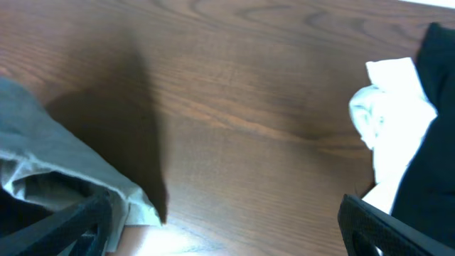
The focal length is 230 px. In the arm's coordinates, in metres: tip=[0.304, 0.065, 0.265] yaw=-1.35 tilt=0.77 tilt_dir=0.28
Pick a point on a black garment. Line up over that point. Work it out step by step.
Black garment: pixel (424, 207)
Going straight down, the gripper lands at: (235, 209)
Error right in the picture: about 0.254 m
Error up in the picture: about 0.003 m
Picture right, in the arm's axes = (cos(yaw), sin(yaw)) = (cos(-1.35), sin(-1.35)) = (0.219, -0.976)
Picture up, in the arm's axes = (-sin(yaw), cos(yaw)) = (0.976, 0.219)
Move = error right * picture right + error up * picture up = 0.254 * (0.219, -0.976) + 0.003 * (0.976, 0.219) = (0.059, -0.247) m
Target = tip + move = (0.304, 0.065) + (0.059, -0.247) = (0.363, -0.182) m
Distance to move = sqrt(0.059^2 + (-0.247)^2) = 0.254 m
Lined up before moving (within 0.02 m)? 0.254 >= 0.02, so no
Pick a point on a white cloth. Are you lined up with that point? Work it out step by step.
White cloth: pixel (392, 110)
Going straight down, the gripper lands at: (235, 209)
Error right in the picture: about 0.256 m
Error up in the picture: about 0.152 m
Picture right, in the arm's axes = (cos(yaw), sin(yaw)) = (cos(-1.35), sin(-1.35)) = (0.219, -0.976)
Picture up, in the arm's axes = (-sin(yaw), cos(yaw)) = (0.976, 0.219)
Move = error right * picture right + error up * picture up = 0.256 * (0.219, -0.976) + 0.152 * (0.976, 0.219) = (0.204, -0.217) m
Target = tip + move = (0.304, 0.065) + (0.204, -0.217) = (0.508, -0.152) m
Distance to move = sqrt(0.204^2 + (-0.217)^2) = 0.298 m
Lined up (within 0.02 m)? 0.298 >= 0.02, so no
